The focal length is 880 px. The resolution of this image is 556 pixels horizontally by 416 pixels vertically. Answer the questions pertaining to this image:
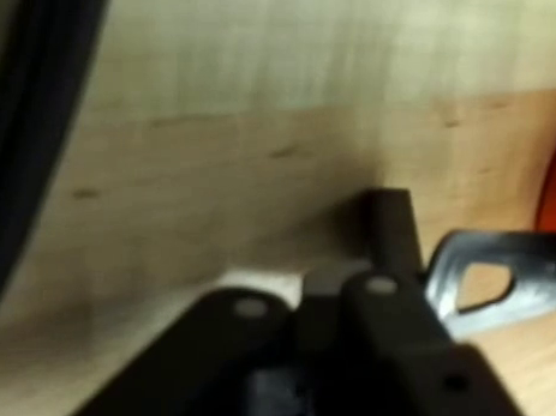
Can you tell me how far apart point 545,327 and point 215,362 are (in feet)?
0.527

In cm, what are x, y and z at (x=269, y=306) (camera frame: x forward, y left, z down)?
(12.0, 0.1, 1.3)

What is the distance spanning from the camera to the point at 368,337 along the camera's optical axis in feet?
0.370

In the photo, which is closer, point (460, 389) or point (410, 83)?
point (460, 389)

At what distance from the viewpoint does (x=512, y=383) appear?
242mm

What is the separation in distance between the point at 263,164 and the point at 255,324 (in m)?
0.032

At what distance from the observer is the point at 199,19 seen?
122mm

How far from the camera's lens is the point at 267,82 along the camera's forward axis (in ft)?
0.442

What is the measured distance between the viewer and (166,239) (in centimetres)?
13.1

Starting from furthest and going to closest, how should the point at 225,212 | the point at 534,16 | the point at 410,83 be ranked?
1. the point at 534,16
2. the point at 410,83
3. the point at 225,212

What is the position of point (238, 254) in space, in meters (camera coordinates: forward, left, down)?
(0.143, 0.006, 0.007)

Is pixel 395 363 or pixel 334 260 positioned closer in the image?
pixel 395 363

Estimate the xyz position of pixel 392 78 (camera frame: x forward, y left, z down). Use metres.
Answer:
(0.156, -0.021, -0.023)

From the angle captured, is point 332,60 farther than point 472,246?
No

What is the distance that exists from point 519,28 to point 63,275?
11.0 centimetres

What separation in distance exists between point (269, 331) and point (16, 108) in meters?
0.042

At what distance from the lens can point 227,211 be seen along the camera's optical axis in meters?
0.138

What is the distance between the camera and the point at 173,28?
4.71 inches

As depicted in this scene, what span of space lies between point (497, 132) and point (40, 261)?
0.109 metres

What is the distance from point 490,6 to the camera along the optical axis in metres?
0.170

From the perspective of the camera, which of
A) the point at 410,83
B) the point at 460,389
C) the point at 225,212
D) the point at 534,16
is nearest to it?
the point at 460,389

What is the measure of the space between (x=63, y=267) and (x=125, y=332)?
0.055ft

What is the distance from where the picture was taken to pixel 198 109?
5.00 inches
